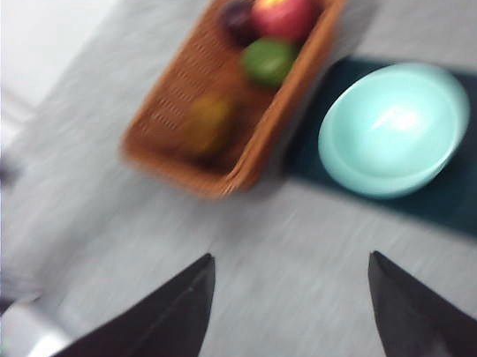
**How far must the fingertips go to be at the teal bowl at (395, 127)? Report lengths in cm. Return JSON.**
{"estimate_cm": 31.4}

